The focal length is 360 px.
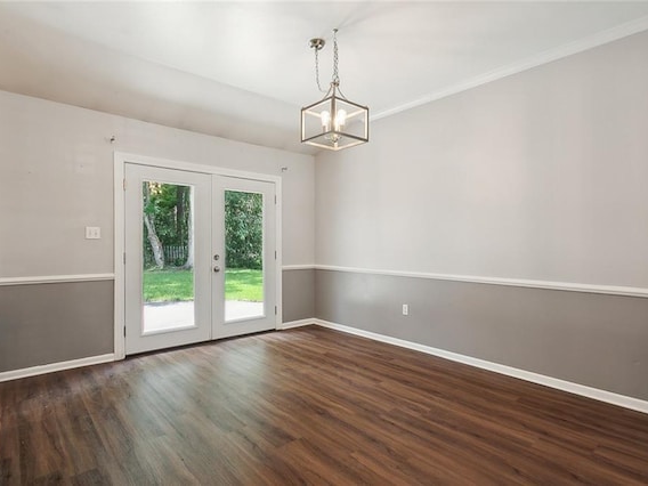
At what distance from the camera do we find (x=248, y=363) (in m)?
3.70

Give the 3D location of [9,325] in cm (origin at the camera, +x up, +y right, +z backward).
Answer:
(-74, -280, -335)

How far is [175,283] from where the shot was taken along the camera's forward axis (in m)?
4.25

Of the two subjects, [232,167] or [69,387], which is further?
[232,167]

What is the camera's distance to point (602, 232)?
107 inches

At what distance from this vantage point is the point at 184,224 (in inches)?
170

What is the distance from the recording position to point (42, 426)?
8.15ft

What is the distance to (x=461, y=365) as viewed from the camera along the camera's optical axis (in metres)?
3.56

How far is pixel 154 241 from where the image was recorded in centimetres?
411

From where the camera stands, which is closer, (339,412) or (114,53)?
(339,412)

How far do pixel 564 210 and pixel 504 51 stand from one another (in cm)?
143

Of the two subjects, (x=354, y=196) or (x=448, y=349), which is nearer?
(x=448, y=349)

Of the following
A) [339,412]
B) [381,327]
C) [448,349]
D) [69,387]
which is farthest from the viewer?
[381,327]

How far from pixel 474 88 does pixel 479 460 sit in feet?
10.6

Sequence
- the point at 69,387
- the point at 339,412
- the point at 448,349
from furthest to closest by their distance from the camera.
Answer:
the point at 448,349
the point at 69,387
the point at 339,412

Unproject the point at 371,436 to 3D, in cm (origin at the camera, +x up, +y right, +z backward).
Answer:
(-123, 30, -228)

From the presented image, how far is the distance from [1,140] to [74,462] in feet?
9.38

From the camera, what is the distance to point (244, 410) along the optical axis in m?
2.67

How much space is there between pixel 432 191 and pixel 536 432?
244 cm

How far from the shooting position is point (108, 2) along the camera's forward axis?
2485 millimetres

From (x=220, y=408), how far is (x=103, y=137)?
2962 mm

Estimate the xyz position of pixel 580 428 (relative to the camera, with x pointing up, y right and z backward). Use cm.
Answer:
(-123, 169, -232)

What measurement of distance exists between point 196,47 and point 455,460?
3511mm
